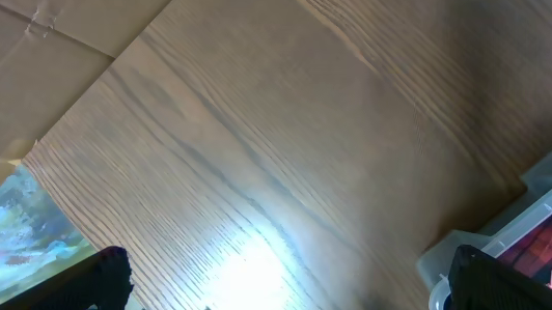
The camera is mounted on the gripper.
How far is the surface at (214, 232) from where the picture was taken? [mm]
463 mm from the camera.

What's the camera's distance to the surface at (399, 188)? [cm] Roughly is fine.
About 43 cm from the camera.

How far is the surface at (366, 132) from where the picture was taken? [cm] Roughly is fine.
About 44 cm.

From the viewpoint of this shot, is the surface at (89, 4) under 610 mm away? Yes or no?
Yes

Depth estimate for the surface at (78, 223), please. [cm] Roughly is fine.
About 49 cm from the camera.

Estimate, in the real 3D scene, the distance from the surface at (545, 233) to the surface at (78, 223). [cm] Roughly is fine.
It comes to 57 cm.

